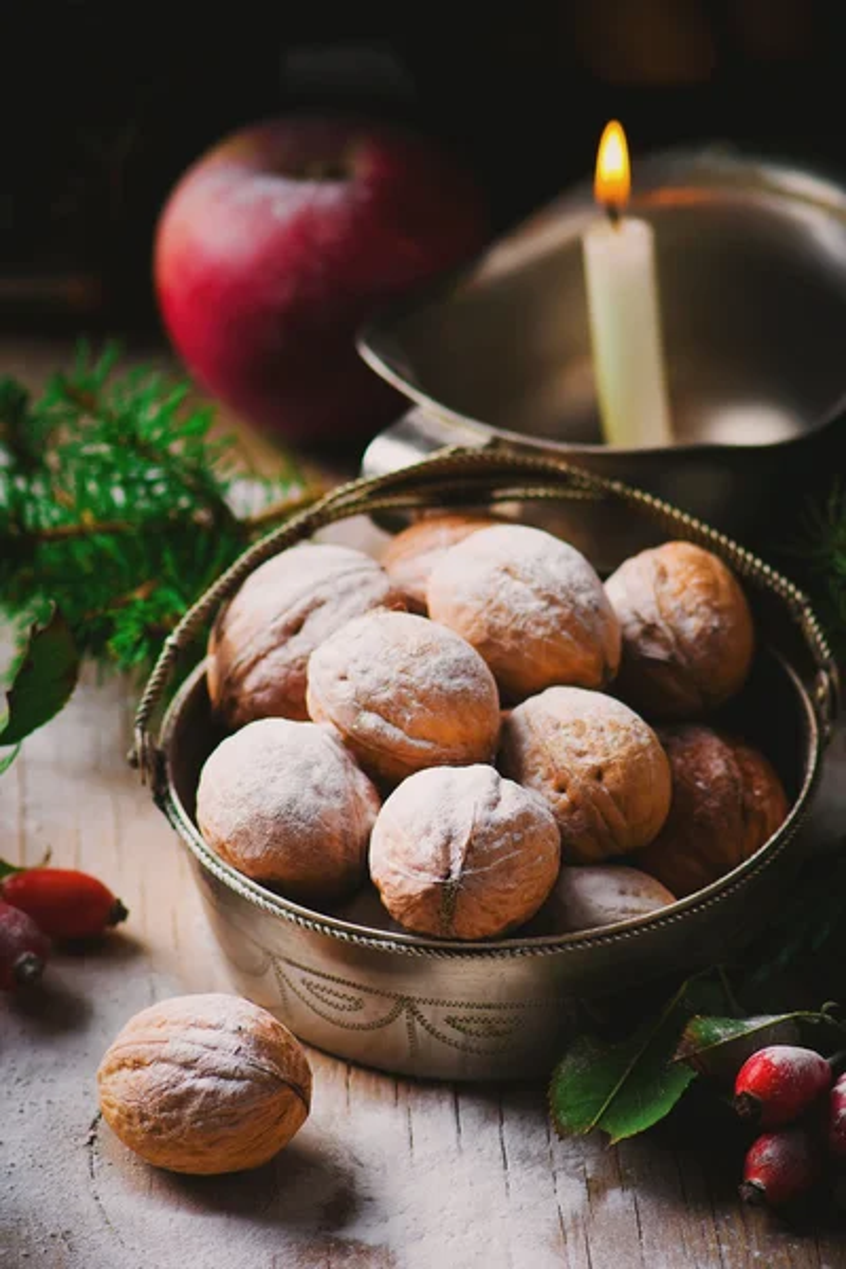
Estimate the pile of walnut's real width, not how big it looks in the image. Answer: About 0.110 m.
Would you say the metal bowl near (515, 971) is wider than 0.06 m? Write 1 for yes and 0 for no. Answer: 1
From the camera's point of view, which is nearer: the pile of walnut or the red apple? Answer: The pile of walnut.
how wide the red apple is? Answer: About 0.091 m.
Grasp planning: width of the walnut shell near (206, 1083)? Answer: About 0.040 m.
